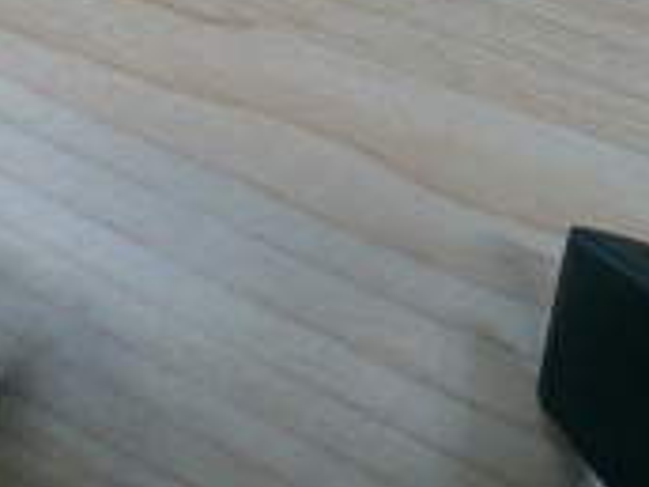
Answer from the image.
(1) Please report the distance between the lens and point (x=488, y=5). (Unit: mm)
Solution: 143 millimeters.
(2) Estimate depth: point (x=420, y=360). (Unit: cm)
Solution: 11.0 centimeters.
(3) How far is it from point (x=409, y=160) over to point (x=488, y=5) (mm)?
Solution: 36 millimeters.
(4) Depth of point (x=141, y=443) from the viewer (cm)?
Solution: 9.9 centimeters.
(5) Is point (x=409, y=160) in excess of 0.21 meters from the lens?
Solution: No.
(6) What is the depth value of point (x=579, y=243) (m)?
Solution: 0.091 meters.
